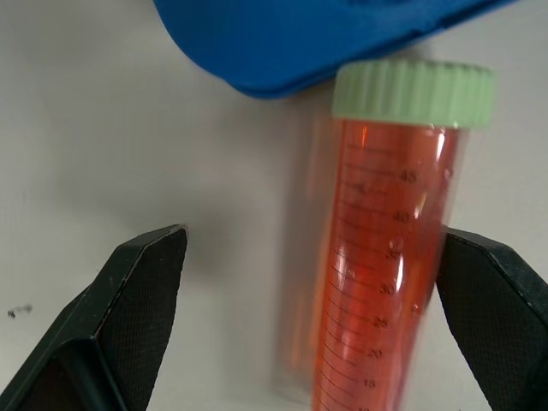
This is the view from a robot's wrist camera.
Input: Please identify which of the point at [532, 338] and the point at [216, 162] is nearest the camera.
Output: the point at [532, 338]
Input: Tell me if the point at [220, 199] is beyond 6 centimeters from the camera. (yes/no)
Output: yes
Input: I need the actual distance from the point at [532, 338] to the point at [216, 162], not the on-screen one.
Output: 8.2 centimeters
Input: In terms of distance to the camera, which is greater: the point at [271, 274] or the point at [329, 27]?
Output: the point at [271, 274]
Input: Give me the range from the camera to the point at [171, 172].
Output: 9.9 centimeters
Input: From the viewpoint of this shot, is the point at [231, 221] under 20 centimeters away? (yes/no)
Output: yes
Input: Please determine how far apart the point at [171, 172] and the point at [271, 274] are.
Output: 4.3 centimeters
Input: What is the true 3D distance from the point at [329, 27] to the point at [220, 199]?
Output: 5.4 centimeters
